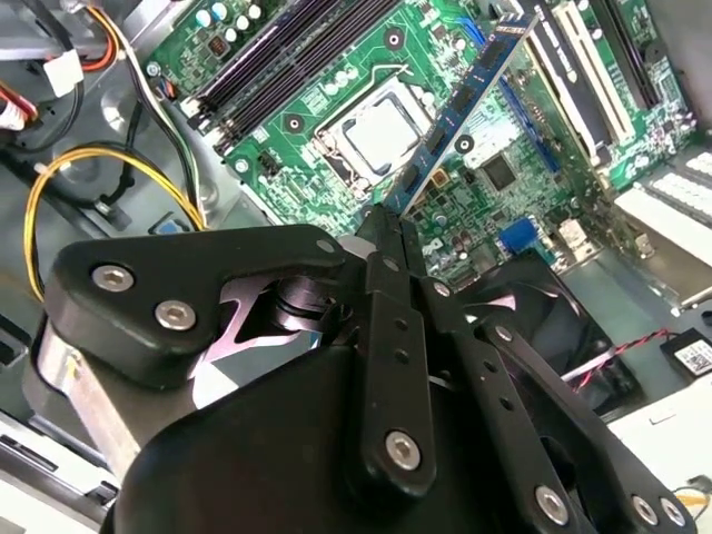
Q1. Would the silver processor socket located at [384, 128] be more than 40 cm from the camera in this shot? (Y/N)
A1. N

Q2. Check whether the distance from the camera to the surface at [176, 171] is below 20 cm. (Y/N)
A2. N

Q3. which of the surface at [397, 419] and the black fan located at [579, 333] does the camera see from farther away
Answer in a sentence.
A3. Seen from the camera, of the surface at [397, 419] and the black fan located at [579, 333] the further one is the black fan located at [579, 333].

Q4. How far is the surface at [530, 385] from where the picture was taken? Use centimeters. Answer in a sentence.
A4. In this image, the depth of the surface at [530, 385] is roughly 10.6 cm.

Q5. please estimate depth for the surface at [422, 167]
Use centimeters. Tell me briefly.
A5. The depth of the surface at [422, 167] is 16.9 cm.

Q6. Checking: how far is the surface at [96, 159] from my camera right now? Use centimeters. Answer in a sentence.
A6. Seen from the camera, the surface at [96, 159] lies at a depth of 28.9 cm.

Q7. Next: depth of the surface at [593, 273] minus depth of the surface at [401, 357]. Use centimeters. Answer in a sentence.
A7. How much farther the surface at [593, 273] is than the surface at [401, 357] from the camera: 16.9 cm.

